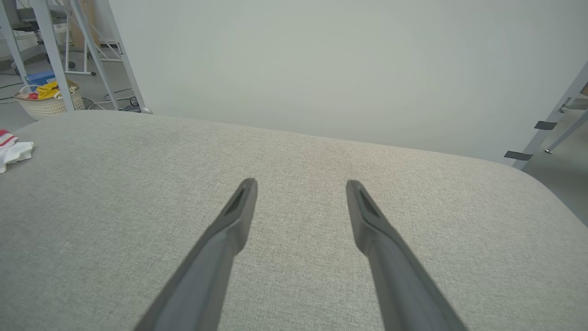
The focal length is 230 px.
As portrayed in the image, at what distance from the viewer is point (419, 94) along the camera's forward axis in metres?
0.55

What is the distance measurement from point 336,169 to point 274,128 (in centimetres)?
40.1

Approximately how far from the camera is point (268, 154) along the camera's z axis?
0.38m

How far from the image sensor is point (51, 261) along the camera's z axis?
21.9cm

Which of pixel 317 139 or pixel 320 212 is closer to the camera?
pixel 320 212

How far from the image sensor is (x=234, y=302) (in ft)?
0.65

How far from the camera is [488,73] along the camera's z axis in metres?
0.49

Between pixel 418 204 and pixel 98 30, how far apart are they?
3.35 metres

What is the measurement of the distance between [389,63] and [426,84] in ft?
0.34

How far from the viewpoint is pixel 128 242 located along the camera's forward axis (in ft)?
0.78

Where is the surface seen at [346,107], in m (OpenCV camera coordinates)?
(0.146, -0.155, 0.617)

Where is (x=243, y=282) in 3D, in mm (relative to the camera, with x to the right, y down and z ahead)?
(-47, 111, 211)

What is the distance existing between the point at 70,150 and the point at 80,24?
1.21m

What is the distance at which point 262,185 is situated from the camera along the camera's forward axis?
0.31 m

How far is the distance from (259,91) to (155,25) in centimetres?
33.8

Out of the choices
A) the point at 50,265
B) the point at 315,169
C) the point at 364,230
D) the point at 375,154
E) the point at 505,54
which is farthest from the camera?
the point at 505,54

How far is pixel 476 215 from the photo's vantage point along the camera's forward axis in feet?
0.96

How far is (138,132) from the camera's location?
0.42m

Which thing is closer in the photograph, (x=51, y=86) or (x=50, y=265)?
(x=50, y=265)

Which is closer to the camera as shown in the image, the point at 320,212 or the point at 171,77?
the point at 320,212

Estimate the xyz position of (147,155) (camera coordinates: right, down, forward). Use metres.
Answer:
(-0.234, -0.015, 0.359)

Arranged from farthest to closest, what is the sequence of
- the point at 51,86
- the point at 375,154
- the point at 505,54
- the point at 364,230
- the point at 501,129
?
1. the point at 51,86
2. the point at 501,129
3. the point at 505,54
4. the point at 375,154
5. the point at 364,230

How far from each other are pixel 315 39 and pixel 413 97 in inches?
11.15
